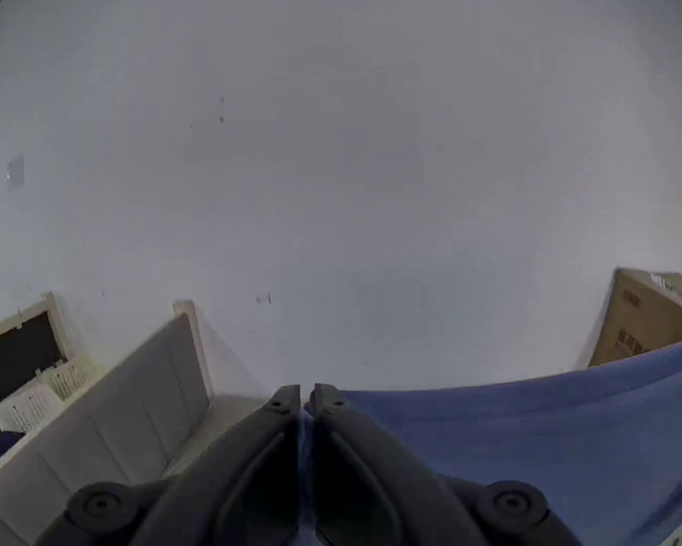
[request] I want to know how far the spot at <164, 116> is from the spot at <139, 87>.
A: 26.2 cm
B: 16.9 cm
[reply] B: 16.9 cm
[request] I want to know how far the spot at <428, 157> is from the spot at <502, 102>.
A: 58.0 cm
B: 28.1 cm
[reply] B: 28.1 cm
[request] I want to know how far the spot at <260, 213> is from the spot at <187, 78>.
A: 77.4 cm
B: 49.3 cm
[reply] B: 49.3 cm
[request] distance camera the spot at <166, 442>
A: 64.0 cm
B: 116.0 cm
[reply] A: 64.0 cm
[request] How far does the spot at <187, 78> lie from the point of view of this shot?
A: 32.5 cm
B: 65.6 cm
C: 132.5 cm
[reply] B: 65.6 cm
[request] How much distance separates the camera from the spot at <260, 213>?
A: 77.5 cm
B: 121.7 cm
[reply] A: 77.5 cm
